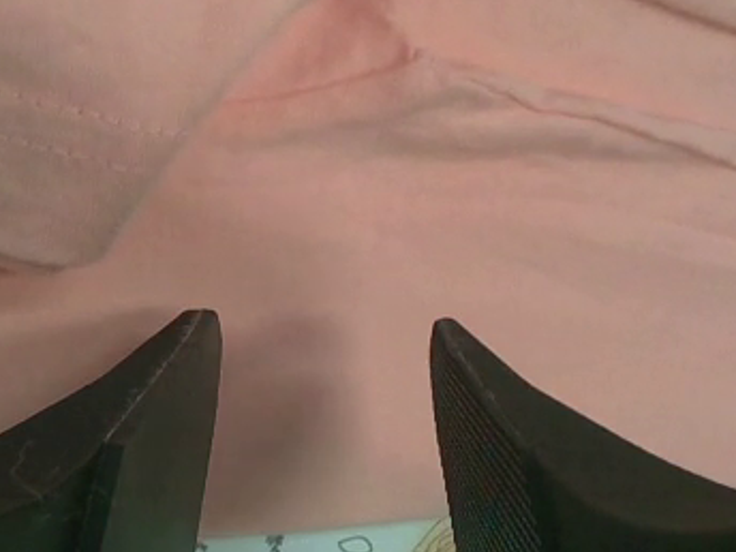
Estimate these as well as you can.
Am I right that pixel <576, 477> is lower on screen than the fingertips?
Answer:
Yes
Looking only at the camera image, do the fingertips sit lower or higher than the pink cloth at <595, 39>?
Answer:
Lower
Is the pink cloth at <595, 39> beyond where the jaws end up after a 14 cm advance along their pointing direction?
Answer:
No
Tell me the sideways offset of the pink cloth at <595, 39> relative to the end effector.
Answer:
Right by 0.067 m
